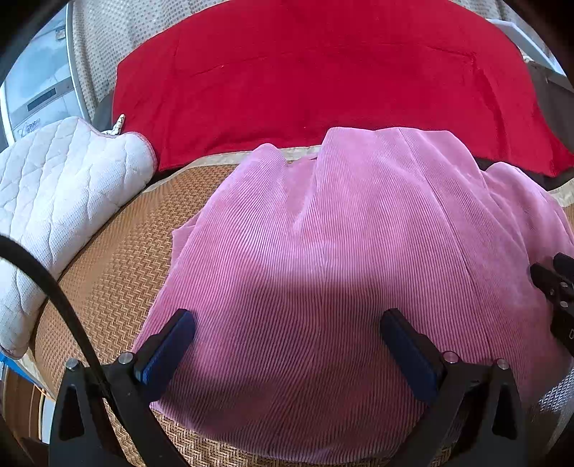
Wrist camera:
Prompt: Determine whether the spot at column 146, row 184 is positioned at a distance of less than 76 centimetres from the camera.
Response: Yep.

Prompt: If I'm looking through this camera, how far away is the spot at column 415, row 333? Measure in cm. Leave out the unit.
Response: 7.3

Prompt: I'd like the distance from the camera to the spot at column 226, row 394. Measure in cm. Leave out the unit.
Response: 8.0

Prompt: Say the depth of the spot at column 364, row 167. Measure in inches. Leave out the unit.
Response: 6.0

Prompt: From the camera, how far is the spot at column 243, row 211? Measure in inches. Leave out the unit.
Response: 5.8

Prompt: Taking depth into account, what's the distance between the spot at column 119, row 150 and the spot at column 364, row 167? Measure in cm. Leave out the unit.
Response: 50.0

